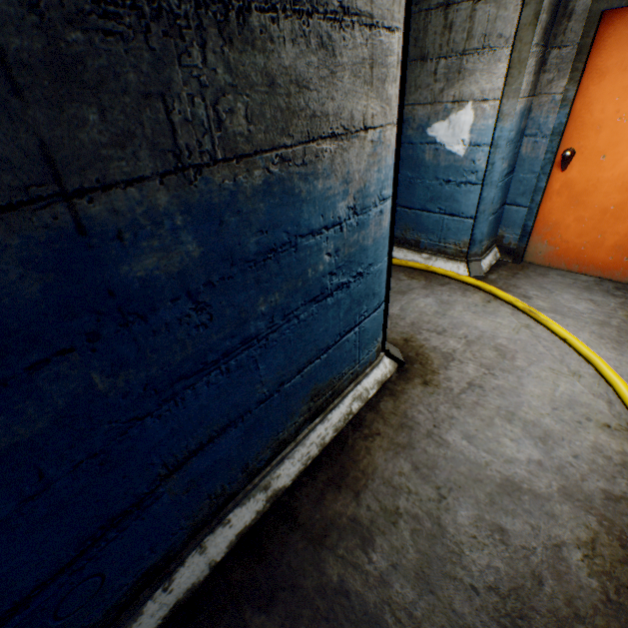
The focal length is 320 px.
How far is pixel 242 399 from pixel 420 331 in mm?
1884

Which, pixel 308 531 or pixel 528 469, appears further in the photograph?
pixel 528 469

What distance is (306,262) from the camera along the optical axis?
4.39 feet

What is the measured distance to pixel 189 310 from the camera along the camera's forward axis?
999 millimetres

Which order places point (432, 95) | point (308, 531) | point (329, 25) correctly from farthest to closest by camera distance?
point (432, 95)
point (308, 531)
point (329, 25)

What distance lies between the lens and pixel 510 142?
2881 mm

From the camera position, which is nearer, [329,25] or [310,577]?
[329,25]

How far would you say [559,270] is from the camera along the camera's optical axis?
3473 mm

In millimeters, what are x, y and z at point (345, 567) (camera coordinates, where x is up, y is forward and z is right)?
(-1127, 1419, 141)

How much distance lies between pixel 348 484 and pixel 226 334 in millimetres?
1137

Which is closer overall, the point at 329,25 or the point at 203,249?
the point at 203,249

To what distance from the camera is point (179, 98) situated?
0.78m

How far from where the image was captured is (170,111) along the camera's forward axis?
0.77m

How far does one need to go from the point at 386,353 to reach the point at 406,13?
1.84 meters

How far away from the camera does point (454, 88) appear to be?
2.81 meters

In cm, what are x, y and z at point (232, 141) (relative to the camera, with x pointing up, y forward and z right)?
(50, 92, -24)

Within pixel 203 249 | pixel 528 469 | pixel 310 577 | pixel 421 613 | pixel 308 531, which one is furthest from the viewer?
pixel 528 469

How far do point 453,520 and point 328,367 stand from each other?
37.3 inches

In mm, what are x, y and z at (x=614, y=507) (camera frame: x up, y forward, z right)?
(-936, 1546, 1451)

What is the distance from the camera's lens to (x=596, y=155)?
2.86m

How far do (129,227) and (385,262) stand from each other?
1414 millimetres

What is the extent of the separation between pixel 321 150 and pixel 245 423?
116 centimetres

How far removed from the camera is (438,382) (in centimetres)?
227
